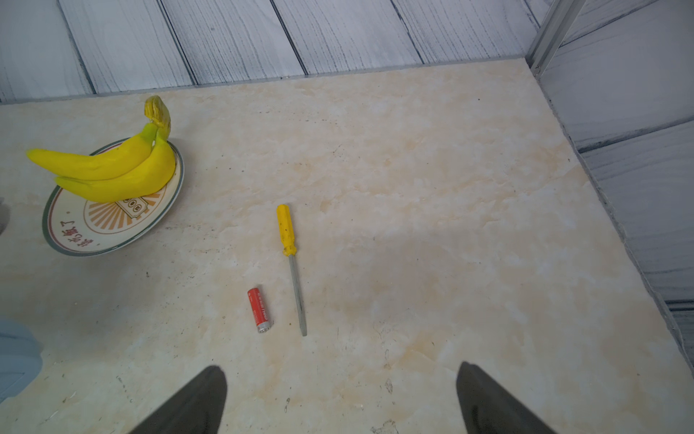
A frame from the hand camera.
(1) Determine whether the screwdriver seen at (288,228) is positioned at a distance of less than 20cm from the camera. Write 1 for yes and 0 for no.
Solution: 0
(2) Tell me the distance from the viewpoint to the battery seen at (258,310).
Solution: Depth: 27.2cm.
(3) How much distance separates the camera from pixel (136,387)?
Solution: 26.0cm or so.
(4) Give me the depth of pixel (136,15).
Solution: That's 41.5cm.
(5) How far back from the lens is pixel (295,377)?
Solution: Pixel (295,377) sits about 25.2cm away.
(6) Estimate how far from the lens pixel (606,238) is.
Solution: Depth: 28.8cm.
